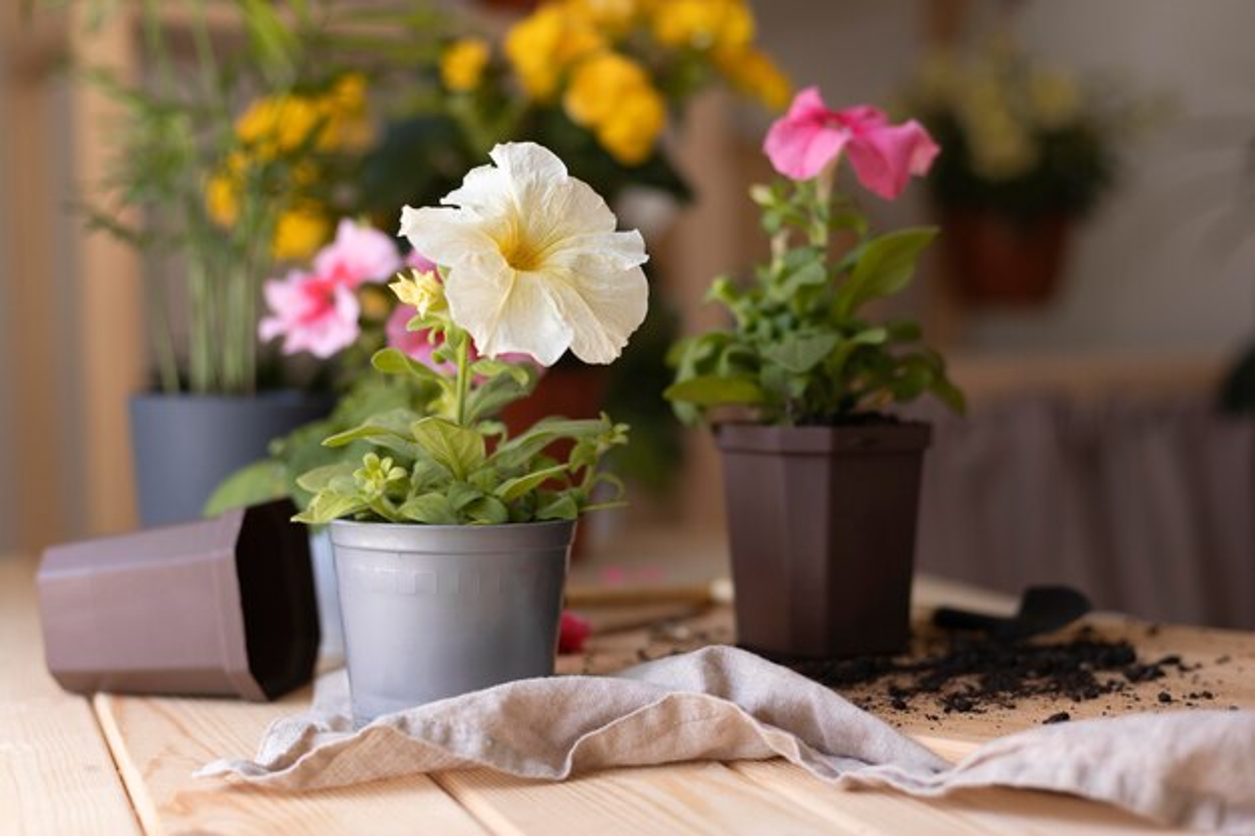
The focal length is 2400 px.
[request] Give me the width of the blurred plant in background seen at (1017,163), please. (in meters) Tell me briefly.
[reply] Close to 0.242 metres.
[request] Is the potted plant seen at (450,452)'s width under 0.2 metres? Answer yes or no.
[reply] yes
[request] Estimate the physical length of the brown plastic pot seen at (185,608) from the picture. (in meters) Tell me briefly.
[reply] Probably 0.110 metres.
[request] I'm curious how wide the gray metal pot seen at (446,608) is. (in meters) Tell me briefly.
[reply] Just about 0.084 metres.
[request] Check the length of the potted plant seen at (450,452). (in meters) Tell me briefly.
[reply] 0.210 metres, roughly.
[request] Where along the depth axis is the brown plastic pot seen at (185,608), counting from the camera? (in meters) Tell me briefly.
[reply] I'd say 0.961 metres.
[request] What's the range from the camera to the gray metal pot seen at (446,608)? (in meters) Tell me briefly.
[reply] The camera is 0.886 metres from the gray metal pot seen at (446,608).
